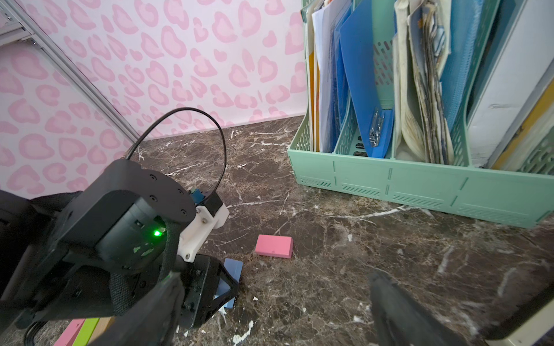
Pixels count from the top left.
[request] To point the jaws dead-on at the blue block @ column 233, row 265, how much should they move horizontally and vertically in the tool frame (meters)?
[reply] left: 0.071 meters, then down: 0.187 meters
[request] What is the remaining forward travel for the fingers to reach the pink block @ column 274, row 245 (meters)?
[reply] 0.176 meters
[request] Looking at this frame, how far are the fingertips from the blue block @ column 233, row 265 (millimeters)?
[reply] 258 millimeters
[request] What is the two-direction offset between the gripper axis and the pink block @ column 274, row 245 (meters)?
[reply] left: 0.003 meters, then down: 0.157 meters
